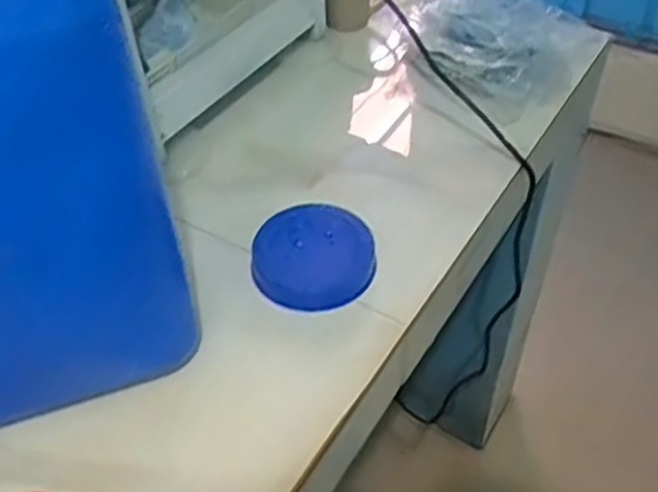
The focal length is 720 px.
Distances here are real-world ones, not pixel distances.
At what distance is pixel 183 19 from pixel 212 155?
7.24 inches

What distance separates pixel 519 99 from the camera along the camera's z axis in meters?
0.87

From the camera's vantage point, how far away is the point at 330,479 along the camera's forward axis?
610mm

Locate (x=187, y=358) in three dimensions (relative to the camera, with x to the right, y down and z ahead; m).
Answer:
(-0.124, 0.098, 0.625)

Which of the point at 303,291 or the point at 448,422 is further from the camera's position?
the point at 448,422

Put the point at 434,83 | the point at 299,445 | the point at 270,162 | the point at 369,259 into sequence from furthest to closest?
the point at 434,83
the point at 270,162
the point at 369,259
the point at 299,445

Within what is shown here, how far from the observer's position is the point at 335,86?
1009mm

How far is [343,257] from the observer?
681 millimetres

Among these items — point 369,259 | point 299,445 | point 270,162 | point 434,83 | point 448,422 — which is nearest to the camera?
point 299,445

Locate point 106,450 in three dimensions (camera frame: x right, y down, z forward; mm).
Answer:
(-173, 160, 556)

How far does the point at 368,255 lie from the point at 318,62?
1.358ft

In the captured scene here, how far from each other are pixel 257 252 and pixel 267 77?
0.40 meters

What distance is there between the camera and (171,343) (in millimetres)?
606

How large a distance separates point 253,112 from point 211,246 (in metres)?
0.37

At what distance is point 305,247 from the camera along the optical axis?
702mm

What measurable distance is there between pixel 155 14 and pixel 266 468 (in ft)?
1.92

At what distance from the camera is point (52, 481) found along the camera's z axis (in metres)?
0.55

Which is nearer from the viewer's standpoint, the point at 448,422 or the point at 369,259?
the point at 369,259

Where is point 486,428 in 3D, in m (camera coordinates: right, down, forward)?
(0.326, 0.380, 1.501)

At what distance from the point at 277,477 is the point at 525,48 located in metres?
0.59

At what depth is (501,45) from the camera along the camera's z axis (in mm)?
901

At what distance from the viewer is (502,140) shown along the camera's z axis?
2.676 feet

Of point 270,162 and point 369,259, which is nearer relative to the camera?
point 369,259
